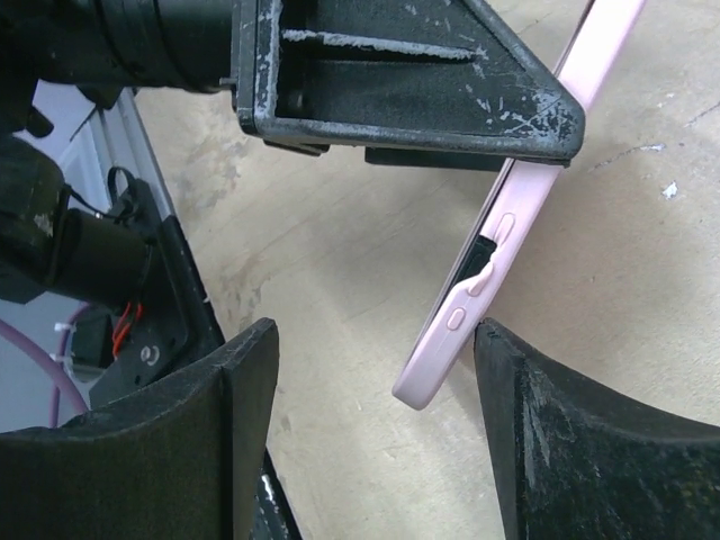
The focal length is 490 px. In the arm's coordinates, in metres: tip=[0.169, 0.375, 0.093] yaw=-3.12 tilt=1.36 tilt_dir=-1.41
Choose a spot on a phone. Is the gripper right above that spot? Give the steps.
Phone: at (513, 205)
Going straight down, the gripper lands at: (484, 378)
Offset right in the picture: about 0.047 m
Offset up in the picture: about 0.027 m
Picture right, in the arm's axes = (cos(yaw), sin(yaw)) = (cos(-3.12), sin(-3.12)) = (-1.000, -0.022)
Picture up, in the arm's axes = (-sin(yaw), cos(yaw)) = (0.022, -1.000)
Move = offset right * picture right + offset up * picture up = 0.047 * (-1.000, -0.022) + 0.027 * (0.022, -1.000) = (-0.046, -0.028) m
New position = tip + move = (0.169, 0.375) + (-0.046, -0.028) = (0.123, 0.347) m
Distance to move = sqrt((-0.046)^2 + (-0.028)^2) = 0.054 m
Lined up (within 0.02 m)? 0.054 >= 0.02, so no
